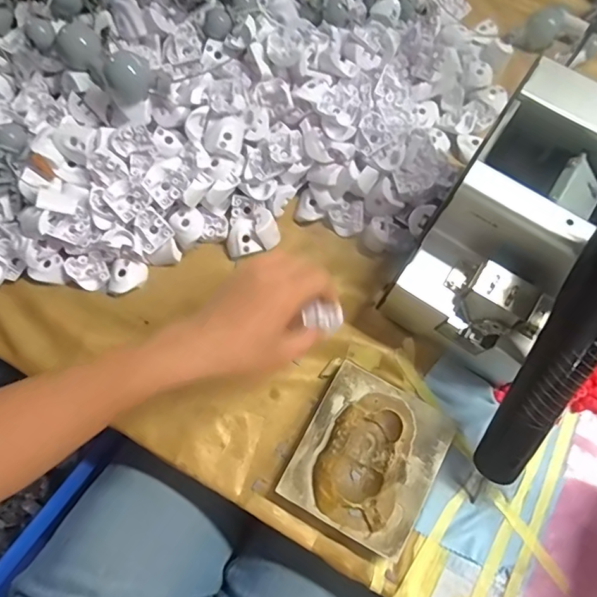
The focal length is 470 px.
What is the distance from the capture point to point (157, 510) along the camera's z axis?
43.9 cm

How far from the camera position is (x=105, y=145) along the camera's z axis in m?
0.400

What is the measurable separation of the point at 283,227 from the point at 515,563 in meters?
0.340

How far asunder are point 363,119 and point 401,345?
0.204 metres

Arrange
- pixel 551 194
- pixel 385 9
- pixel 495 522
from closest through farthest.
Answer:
pixel 551 194
pixel 495 522
pixel 385 9

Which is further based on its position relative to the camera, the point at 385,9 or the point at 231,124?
the point at 385,9

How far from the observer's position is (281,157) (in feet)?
1.357

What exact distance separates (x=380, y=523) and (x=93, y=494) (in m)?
0.288

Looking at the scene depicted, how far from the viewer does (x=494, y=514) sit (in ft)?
1.238

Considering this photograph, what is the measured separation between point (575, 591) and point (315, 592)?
0.699 ft

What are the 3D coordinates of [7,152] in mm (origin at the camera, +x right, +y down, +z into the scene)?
(-247, -124, 401)

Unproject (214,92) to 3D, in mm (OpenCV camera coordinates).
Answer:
(-76, -185, 422)

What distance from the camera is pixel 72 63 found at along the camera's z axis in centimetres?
41.8

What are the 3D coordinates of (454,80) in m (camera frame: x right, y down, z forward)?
(0.161, -0.225, 0.485)

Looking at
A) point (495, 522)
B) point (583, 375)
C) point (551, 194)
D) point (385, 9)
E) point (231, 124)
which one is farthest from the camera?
point (385, 9)

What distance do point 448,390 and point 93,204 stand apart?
13.53 inches

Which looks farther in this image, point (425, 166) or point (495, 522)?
point (425, 166)

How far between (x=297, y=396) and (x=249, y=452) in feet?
0.198

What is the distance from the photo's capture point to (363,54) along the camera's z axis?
1.453ft

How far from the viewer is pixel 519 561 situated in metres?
0.367

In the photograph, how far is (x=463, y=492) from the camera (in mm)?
382

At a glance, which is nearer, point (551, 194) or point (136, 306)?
point (551, 194)

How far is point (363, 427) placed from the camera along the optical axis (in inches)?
14.88
